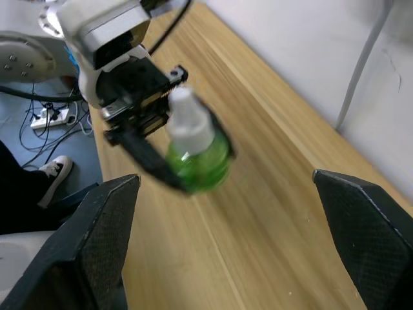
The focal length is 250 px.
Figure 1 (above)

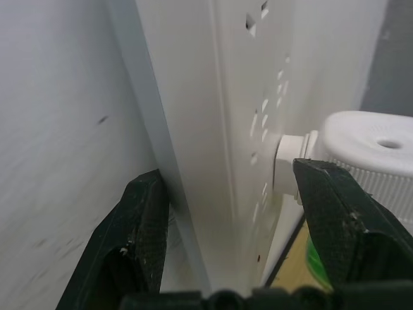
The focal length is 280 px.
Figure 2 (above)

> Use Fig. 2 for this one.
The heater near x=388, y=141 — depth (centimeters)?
11.4 cm, roughly.
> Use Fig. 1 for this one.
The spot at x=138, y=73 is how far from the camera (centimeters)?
It's about 18.3 cm away.
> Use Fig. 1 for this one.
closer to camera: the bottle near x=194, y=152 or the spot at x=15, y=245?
The bottle near x=194, y=152 is nearer the lens.
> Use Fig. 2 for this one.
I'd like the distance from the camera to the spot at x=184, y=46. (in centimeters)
6.6 cm.
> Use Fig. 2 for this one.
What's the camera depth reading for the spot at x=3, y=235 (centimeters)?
I'd say 7.1 cm.
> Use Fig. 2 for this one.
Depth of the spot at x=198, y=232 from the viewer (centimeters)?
About 10.3 cm from the camera.
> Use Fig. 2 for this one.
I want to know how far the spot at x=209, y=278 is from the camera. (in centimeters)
11.6 cm, roughly.
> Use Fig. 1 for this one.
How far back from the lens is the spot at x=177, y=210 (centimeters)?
Approximately 31.5 cm.
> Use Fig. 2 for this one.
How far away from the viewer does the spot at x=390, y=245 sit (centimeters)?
6.0 cm, roughly.
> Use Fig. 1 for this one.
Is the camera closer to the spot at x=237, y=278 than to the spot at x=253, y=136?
Yep
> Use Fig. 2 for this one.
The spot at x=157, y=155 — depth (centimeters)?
About 8.5 cm.
